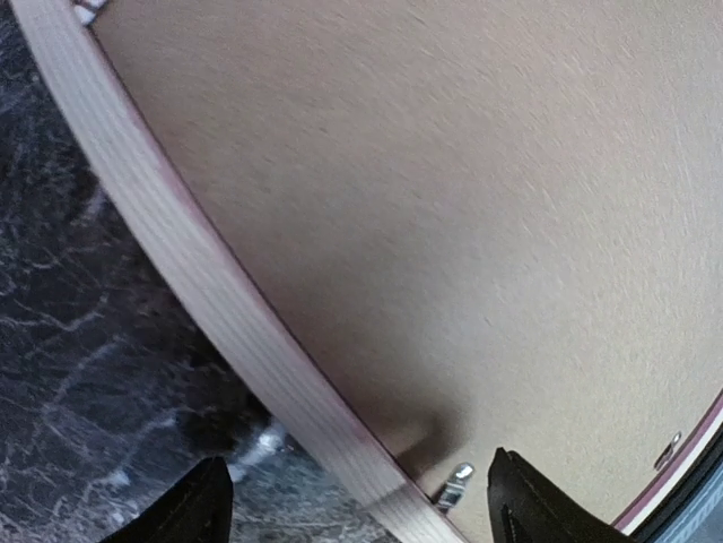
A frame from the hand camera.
- what move, relative to the hand itself, reaches the small metal clip located at column 450, row 494
- right by 3 centimetres, down by 2 centimetres and forward by 1 centimetre
